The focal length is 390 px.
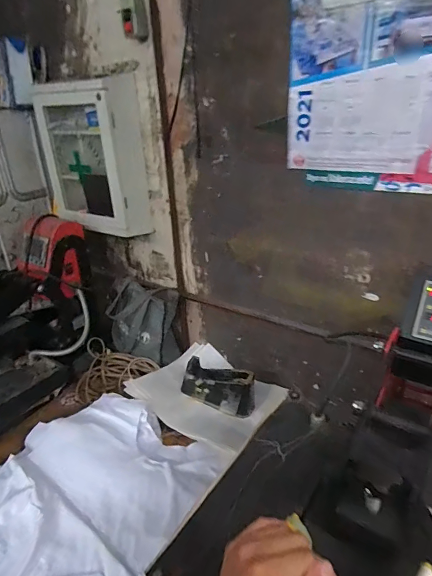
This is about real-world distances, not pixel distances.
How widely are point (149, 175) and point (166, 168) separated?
0.069m

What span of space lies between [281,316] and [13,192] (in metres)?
0.901

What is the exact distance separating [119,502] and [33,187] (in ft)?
3.231

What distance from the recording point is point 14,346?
1071mm

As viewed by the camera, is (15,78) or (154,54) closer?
(154,54)

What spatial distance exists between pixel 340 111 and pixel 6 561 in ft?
3.425

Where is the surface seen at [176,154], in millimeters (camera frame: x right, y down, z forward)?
(-104, -349, 1013)

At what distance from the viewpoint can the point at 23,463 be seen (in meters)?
0.866

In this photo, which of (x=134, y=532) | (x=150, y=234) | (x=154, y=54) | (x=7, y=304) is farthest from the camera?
(x=150, y=234)

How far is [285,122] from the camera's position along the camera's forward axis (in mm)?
834

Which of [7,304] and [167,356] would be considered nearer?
[7,304]

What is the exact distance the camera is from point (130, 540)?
70.3 cm

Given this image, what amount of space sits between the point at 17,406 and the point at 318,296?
779 millimetres

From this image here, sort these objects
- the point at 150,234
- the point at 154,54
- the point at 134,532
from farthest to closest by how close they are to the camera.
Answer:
the point at 150,234 > the point at 154,54 > the point at 134,532

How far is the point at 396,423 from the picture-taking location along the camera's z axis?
1.712 feet

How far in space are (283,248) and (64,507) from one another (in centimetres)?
73.8

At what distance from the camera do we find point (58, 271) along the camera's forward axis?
1.086 meters

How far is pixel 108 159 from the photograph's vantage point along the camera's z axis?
1.006 m

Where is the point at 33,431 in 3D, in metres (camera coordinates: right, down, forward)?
(-0.451, 0.355, 0.955)

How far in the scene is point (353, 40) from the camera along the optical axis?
70.7cm

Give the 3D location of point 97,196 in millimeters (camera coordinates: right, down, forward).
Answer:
(-333, -257, 1081)

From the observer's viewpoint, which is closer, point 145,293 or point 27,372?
point 27,372

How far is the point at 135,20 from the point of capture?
0.888 metres
